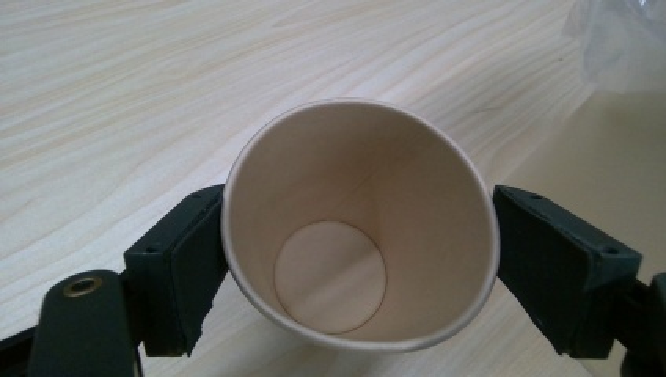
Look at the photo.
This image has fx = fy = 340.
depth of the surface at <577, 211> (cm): 19.6
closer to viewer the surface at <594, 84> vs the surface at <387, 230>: surface at <387, 230>
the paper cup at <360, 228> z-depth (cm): 16.5
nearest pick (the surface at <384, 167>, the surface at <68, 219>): surface at <384, 167>
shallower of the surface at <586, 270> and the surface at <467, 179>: surface at <586, 270>
